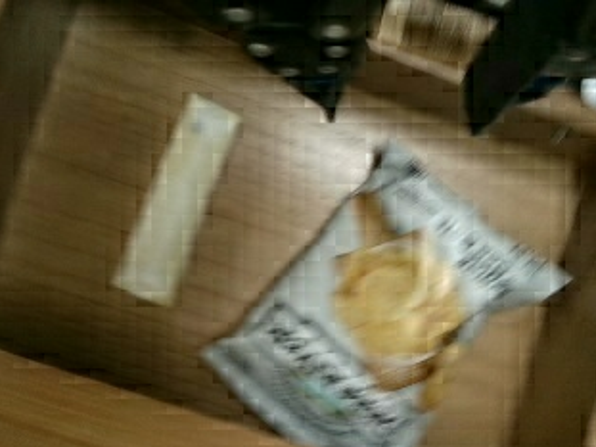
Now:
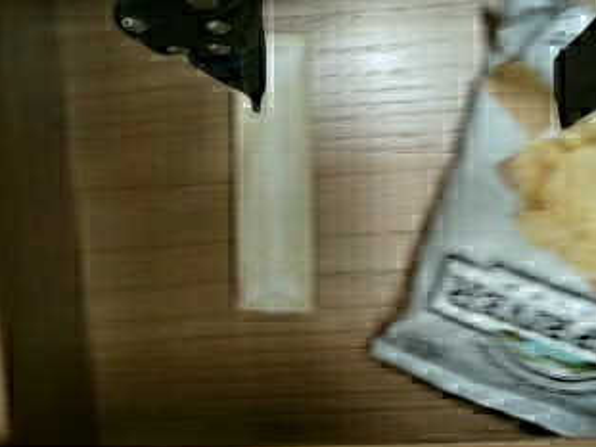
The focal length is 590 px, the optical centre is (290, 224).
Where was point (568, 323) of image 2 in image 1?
[341, 378]
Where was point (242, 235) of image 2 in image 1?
[140, 232]
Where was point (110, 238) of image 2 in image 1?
[41, 195]
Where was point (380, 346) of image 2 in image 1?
[209, 350]
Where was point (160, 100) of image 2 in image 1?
[122, 111]
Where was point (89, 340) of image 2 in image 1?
out of view
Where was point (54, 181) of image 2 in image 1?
[17, 138]
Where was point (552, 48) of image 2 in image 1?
[397, 192]
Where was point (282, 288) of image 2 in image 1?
[153, 281]
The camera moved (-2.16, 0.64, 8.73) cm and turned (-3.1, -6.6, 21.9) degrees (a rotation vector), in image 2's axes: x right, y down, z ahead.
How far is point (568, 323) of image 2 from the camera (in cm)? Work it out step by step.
Same point in image 1: (341, 378)
Lens distortion: small
Corrected for the turn = (341, 378) rotated by (3.1, 6.6, -21.9) degrees = (457, 305)
Parallax in x = 457 - 568 = -111 px
Pixels from centre = 457 - 290 = 167 px
Depth = (focal length × move right - pixels from centre × move ahead) / parallax = (590 × (-2.16) - 167 × 8.73) / (-111) = (-1274.4 - 1457.91) / (-111) = -2732.31 / (-111) = 24.6 cm
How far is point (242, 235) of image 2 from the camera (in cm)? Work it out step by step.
Same point in image 1: (140, 232)
Lens distortion: small
Corrected for the turn = (140, 232) rotated by (3.1, 6.6, -21.9) degrees = (217, 242)
Parallax in x = 217 - 242 = -25 px
Pixels from centre = 217 - 290 = -73 px
Depth = (focal length × move right - pixels from centre × move ahead) / parallax = (590 × (-2.16) - (-73) × 8.73) / (-25) = (-1274.4 - (-637.29)) / (-25) = -637.11 / (-25) = 25.5 cm
